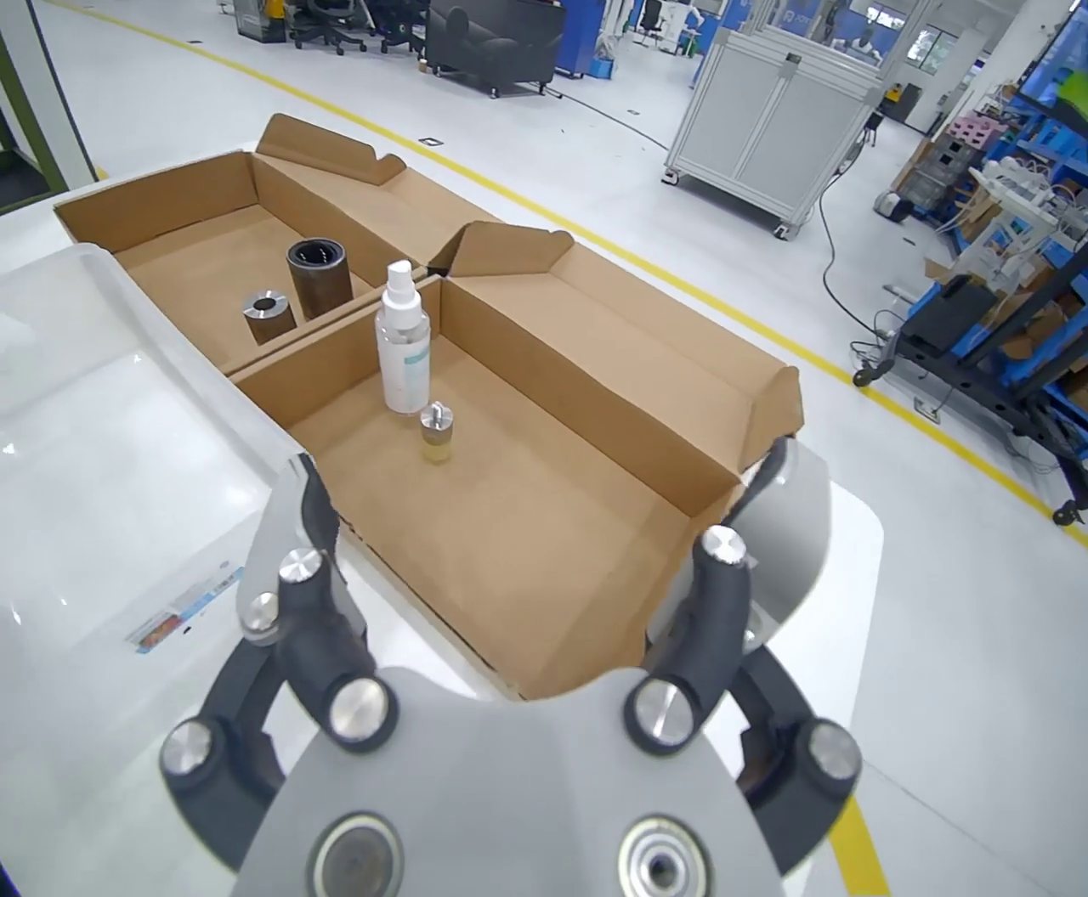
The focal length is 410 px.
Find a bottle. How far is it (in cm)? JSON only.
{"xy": [404, 349], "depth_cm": 30.6}
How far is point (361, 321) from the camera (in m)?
0.34
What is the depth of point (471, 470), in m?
0.35
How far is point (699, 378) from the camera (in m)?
0.47
